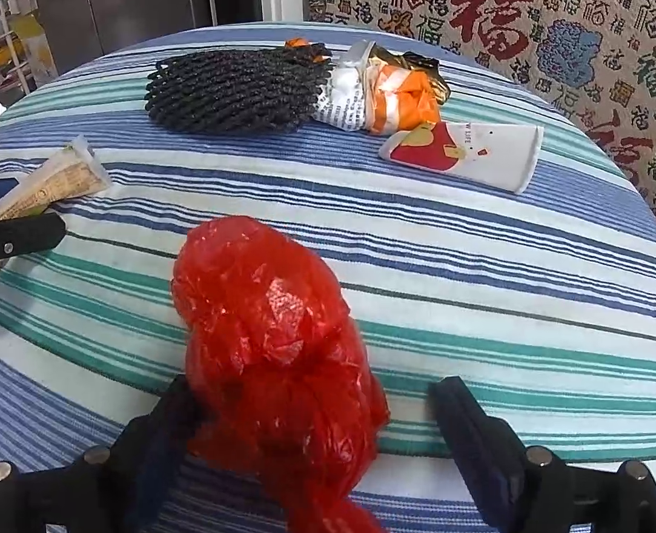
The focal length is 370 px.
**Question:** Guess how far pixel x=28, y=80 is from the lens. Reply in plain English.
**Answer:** Relative to the camera, pixel x=28, y=80 sits at a depth of 1.142 metres.

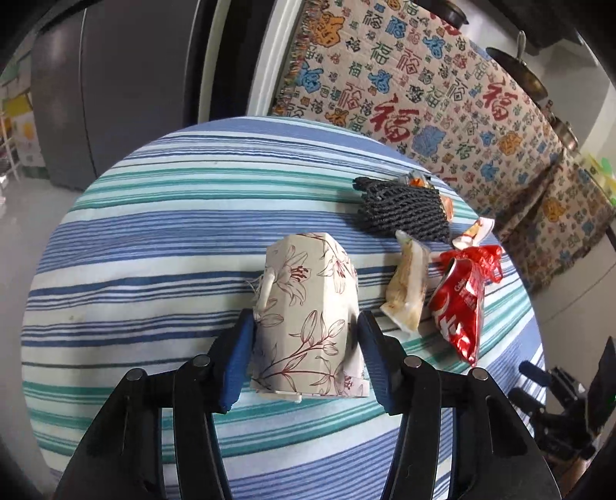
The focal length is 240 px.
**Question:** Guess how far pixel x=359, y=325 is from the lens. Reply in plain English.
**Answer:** Relative to the camera, pixel x=359, y=325 sits at a depth of 0.109 metres.

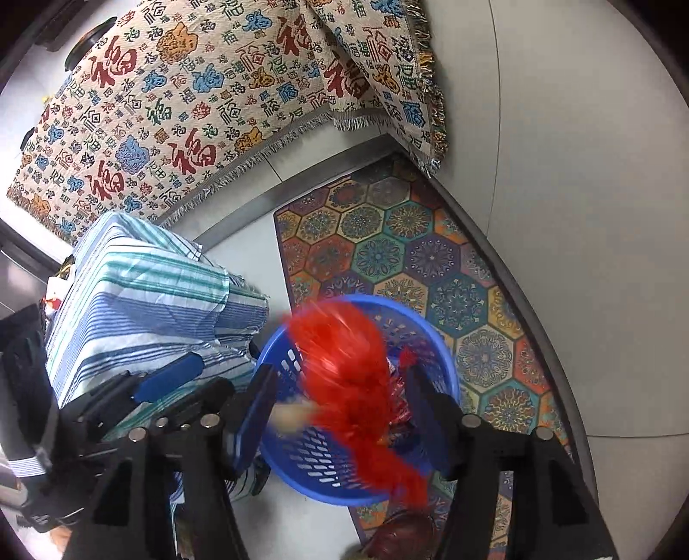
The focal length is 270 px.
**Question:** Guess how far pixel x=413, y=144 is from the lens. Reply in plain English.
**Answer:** Relative to the camera, pixel x=413, y=144 sits at a depth of 0.439 metres.

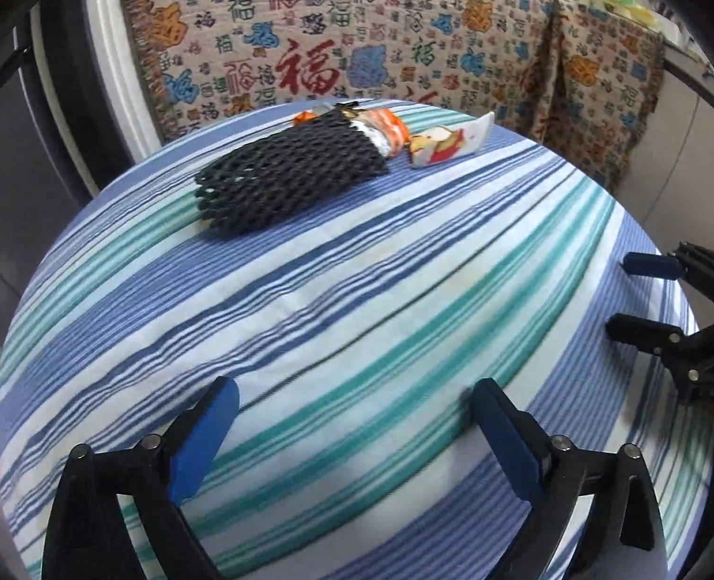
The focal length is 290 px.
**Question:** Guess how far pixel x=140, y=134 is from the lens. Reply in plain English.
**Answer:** Relative to the camera, pixel x=140, y=134 sits at a depth of 0.343 metres.

